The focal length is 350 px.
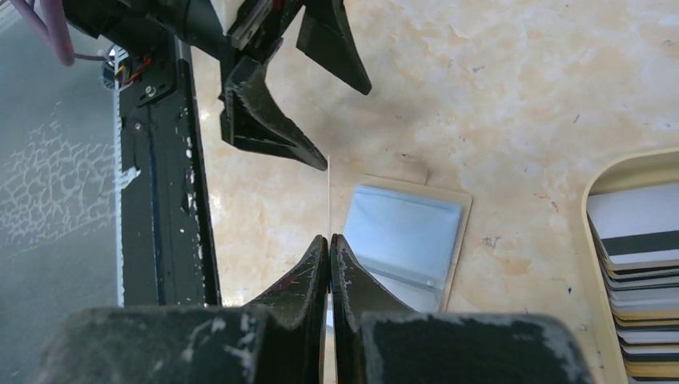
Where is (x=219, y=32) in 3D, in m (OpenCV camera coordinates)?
(-0.077, -0.104, 0.220)

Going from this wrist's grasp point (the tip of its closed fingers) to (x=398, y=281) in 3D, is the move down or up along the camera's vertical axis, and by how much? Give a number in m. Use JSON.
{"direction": "down", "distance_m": 0.051}

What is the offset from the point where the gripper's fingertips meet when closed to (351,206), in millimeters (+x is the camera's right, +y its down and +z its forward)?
(14, -10, 167)

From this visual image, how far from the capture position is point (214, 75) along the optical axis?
43.8 cm

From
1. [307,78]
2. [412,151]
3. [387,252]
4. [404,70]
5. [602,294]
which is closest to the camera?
[602,294]

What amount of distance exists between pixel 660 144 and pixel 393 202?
19.7 cm

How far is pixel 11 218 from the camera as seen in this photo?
1.726 ft

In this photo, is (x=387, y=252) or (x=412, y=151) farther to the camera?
(x=412, y=151)

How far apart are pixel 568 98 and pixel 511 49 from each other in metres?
0.07

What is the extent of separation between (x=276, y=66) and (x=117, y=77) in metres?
0.28

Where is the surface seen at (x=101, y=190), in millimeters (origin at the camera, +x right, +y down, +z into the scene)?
(-321, -5, 462)

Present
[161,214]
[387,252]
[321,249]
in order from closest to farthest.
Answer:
[321,249] < [387,252] < [161,214]

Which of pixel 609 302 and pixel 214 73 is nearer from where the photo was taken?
pixel 609 302

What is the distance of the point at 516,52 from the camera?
301 mm

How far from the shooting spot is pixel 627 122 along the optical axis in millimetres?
257

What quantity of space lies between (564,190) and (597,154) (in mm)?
36

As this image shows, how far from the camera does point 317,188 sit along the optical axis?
1.133ft

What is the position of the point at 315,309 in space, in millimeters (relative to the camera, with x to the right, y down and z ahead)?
(-5, 25, 74)

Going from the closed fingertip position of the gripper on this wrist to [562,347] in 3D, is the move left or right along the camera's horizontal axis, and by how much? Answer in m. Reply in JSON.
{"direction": "right", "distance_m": 0.024}

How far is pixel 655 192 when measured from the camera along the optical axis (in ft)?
0.71

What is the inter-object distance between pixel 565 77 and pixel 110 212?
1.716 feet

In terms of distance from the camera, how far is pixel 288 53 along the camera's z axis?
0.40m

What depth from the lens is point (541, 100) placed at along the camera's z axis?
0.930ft

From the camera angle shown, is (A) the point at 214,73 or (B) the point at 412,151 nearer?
(B) the point at 412,151

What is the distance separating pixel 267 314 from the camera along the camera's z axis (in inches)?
1.33

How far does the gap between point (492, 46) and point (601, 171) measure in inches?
6.03

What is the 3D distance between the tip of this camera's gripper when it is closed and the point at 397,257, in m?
0.15
